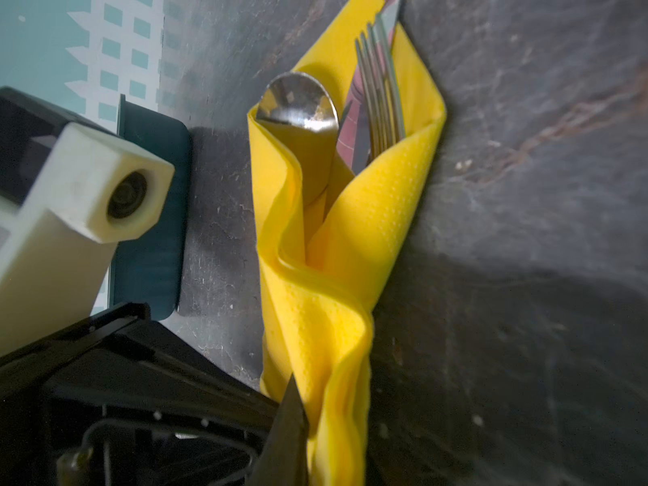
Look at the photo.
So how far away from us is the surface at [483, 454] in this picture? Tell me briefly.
Estimated at 6.6 centimeters.
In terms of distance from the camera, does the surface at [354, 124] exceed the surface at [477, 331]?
Yes
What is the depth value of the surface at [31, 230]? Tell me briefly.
Approximately 8.0 centimeters.
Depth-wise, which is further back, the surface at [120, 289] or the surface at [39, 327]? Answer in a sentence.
The surface at [120, 289] is deeper.
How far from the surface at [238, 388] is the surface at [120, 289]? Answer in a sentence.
My estimate is 23.3 centimeters.
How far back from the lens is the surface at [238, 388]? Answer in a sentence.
The camera is 10.7 centimeters from the surface at [238, 388].
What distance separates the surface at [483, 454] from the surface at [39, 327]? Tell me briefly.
approx 15.0 centimeters
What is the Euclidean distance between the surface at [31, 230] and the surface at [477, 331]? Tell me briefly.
Straight line: 12.9 centimeters.
